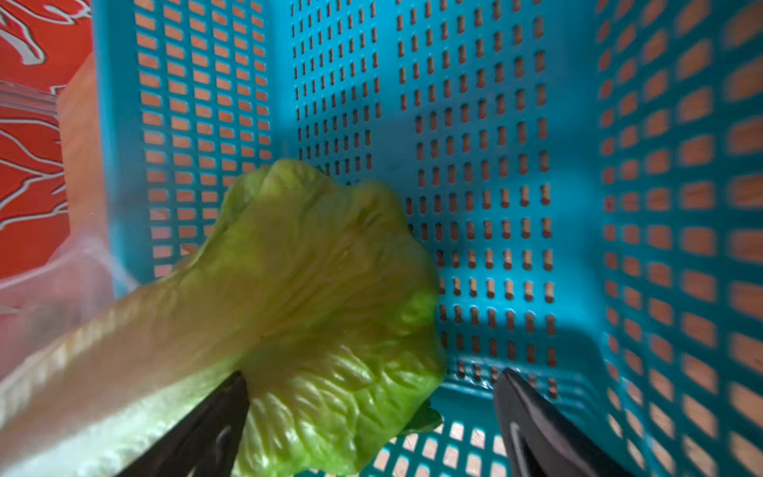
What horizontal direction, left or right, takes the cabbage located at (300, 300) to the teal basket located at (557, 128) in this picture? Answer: right
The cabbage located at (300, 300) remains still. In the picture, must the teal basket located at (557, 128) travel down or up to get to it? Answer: down
